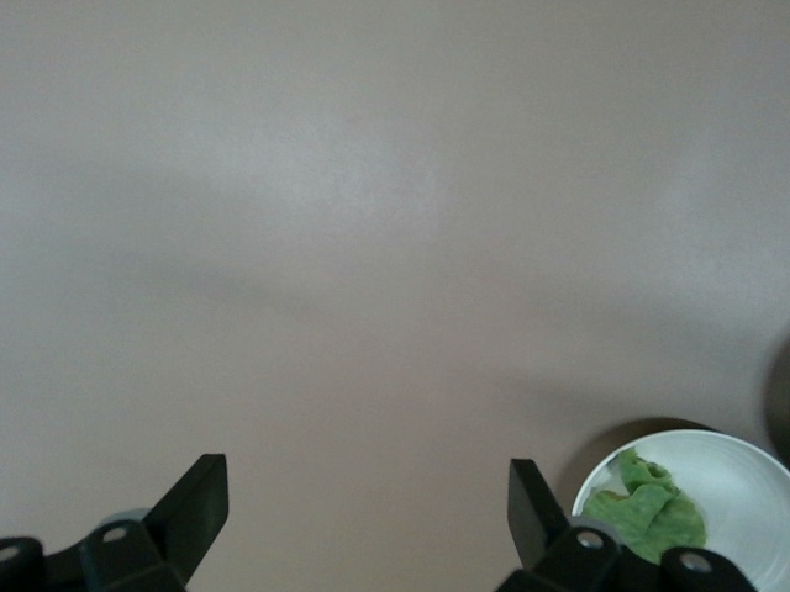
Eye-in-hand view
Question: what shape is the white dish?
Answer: round and shallow

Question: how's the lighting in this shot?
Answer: It's fairly dim, with soft glare on the pale surface and darker edges.

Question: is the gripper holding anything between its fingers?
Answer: No, there's nothing between the two fingers.

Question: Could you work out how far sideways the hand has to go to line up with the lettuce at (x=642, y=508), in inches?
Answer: For the lettuce at (x=642, y=508): 8.9 inches to the right.

